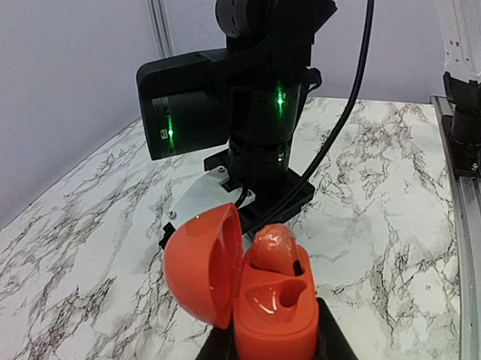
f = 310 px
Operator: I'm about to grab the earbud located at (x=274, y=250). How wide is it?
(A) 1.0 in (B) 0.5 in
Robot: (B)
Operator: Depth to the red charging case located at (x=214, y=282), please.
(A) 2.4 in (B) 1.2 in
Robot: (A)
